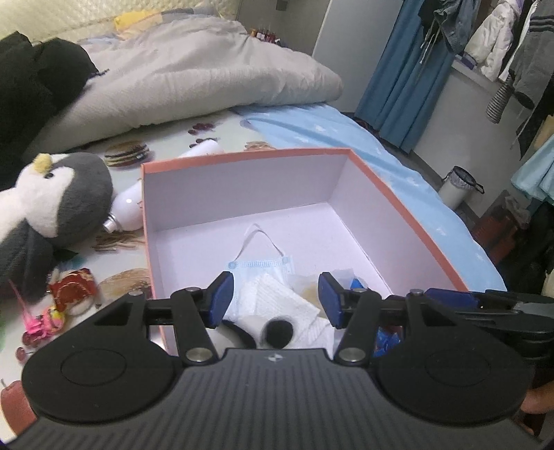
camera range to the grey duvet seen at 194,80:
19 in.
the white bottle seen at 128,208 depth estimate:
12 in.
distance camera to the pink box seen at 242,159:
13 in.
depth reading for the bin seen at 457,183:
60 in.
